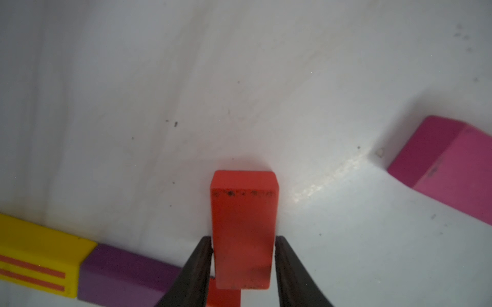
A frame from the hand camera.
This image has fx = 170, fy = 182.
What is the purple wooden block seen at (124, 274)'s position relative to the fingertips, in the tool frame? -> Left 6.6 cm, down 1.2 cm and back 0.7 cm
How far left or right should I steer the arm to line up with the yellow orange-striped wooden block seen at (40, 255)? -> Left 10.7 cm
Compute the distance between the fingertips and the red wooden block seen at (244, 207). -> 3.3 cm
i need the depth for the yellow orange-striped wooden block seen at (40, 255) -> 9.0 cm
